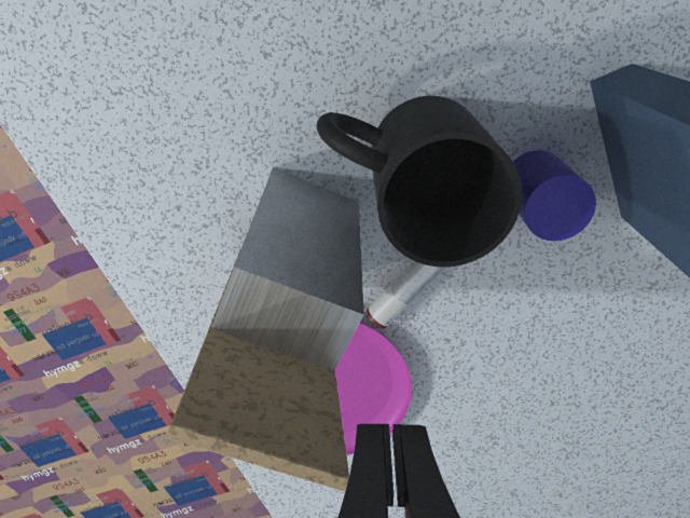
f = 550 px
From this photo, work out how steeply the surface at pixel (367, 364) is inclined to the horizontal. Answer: 0°
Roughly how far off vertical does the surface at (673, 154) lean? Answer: 0°
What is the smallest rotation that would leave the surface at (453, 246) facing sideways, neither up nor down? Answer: 0°
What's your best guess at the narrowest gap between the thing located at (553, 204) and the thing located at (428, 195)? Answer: 17 mm
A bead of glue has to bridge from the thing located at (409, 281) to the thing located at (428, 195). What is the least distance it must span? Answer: 25 mm
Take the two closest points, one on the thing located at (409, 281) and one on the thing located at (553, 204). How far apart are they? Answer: 52 mm
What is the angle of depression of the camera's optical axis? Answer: 63°
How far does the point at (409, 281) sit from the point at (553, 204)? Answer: 103 mm
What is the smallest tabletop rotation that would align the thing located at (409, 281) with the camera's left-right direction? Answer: 51°
